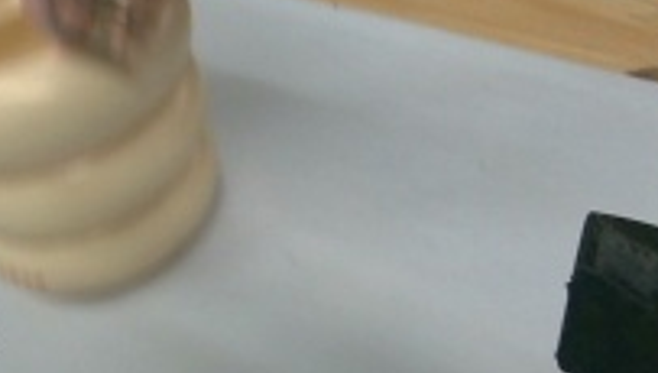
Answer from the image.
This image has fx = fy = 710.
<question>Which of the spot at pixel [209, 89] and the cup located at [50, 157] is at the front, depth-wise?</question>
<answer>the cup located at [50, 157]</answer>
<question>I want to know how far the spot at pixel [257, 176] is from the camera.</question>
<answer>28.1cm</answer>
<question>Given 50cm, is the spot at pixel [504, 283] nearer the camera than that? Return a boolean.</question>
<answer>true</answer>
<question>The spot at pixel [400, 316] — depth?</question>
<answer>23.9cm</answer>
